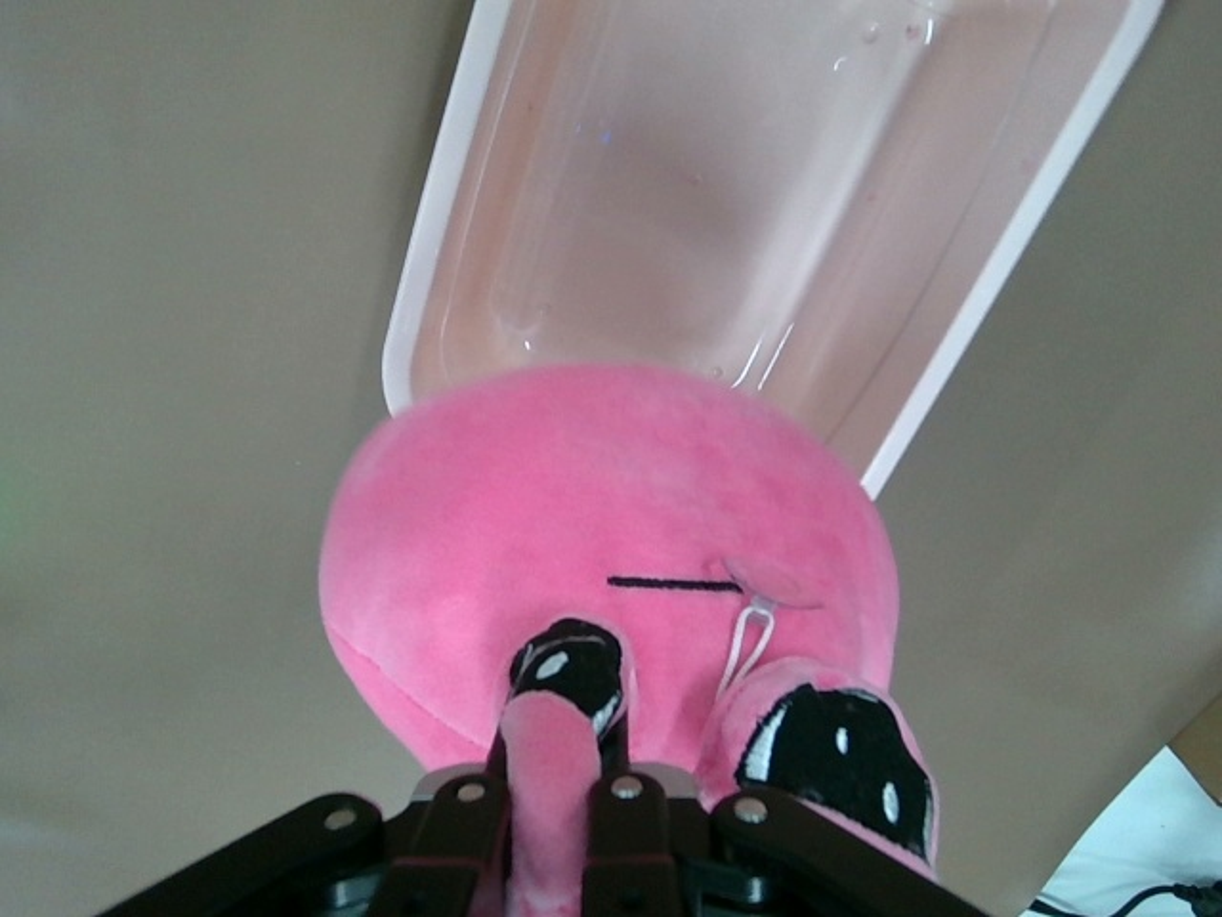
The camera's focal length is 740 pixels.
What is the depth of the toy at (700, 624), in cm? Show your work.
True size ≈ 15.5 cm
Edge pixels: (342, 663), (896, 603)
Apparent size = √((896 − 342)² + (663 − 603)²) = 557 px
Distance = focal length × true size ÷ apparent size = 740 × 15.5 ÷ 557 = 20.6 cm
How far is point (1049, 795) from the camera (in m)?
0.639
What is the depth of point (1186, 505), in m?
0.518
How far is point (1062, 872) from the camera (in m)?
0.682
